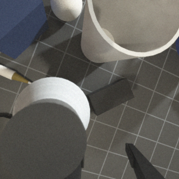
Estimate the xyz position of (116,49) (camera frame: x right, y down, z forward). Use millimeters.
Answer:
(19, -28, 94)

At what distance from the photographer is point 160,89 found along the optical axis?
0.750 ft

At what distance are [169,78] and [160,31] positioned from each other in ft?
0.447

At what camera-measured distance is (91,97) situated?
18.7 centimetres

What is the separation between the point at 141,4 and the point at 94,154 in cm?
20.4

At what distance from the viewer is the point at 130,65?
0.216 meters

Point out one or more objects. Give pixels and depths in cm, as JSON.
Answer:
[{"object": "bottle", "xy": [46, 130], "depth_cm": 4.8}, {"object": "cube", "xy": [8, 23], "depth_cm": 12.2}, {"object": "cup", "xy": [130, 28], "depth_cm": 16.4}, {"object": "block", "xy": [110, 96], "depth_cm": 19.3}, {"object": "ball", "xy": [66, 9], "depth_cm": 16.0}]

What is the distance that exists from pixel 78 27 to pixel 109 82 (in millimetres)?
92

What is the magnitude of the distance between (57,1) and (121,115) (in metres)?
0.178

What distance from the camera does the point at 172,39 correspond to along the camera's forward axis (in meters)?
0.102

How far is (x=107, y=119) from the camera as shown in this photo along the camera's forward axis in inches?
8.36

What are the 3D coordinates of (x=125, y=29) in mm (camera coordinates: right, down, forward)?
(45, -76, 174)

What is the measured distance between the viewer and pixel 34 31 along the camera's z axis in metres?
0.162

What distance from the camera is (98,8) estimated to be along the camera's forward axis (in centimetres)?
15.0

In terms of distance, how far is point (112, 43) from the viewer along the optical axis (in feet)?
0.305
